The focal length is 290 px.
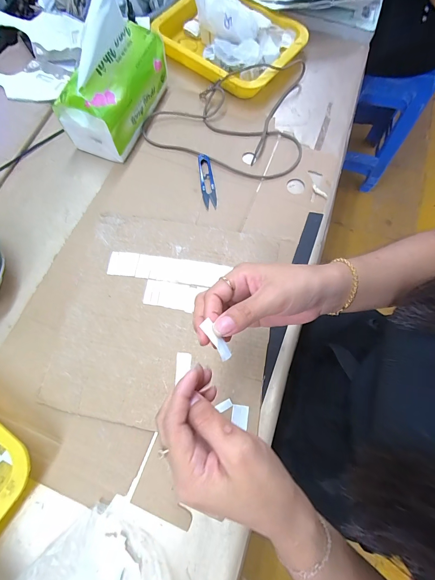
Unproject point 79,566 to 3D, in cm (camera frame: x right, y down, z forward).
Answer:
(-14.5, 29.0, 30.9)

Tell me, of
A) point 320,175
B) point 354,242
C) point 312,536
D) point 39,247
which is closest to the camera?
point 312,536

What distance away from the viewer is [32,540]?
1.077 feet

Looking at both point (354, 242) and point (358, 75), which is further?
point (354, 242)

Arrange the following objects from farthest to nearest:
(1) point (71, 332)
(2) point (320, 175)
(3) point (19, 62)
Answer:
(3) point (19, 62) > (2) point (320, 175) > (1) point (71, 332)

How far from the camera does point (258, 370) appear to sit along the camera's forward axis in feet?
1.27

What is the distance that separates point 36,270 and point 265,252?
0.34 metres

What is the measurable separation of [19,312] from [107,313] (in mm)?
128

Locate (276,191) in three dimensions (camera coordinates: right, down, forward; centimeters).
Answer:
(9.8, -16.3, 47.9)

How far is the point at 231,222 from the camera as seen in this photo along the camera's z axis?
45.3 cm

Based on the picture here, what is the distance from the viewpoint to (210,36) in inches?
20.88

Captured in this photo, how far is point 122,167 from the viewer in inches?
19.02

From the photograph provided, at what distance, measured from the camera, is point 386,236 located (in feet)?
4.13

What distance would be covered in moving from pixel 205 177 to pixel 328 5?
0.43 m

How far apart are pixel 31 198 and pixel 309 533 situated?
1.786 ft

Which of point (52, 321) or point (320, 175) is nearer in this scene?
point (52, 321)

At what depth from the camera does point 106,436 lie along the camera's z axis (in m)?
0.36

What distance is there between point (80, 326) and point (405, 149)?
5.142 feet

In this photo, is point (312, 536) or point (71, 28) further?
point (71, 28)

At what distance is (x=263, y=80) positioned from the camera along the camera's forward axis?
1.644 ft

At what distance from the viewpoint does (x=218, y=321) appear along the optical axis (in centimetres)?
23.5

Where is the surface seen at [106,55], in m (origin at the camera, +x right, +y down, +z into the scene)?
(-0.156, -0.332, 0.399)

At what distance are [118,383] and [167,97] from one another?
502 millimetres
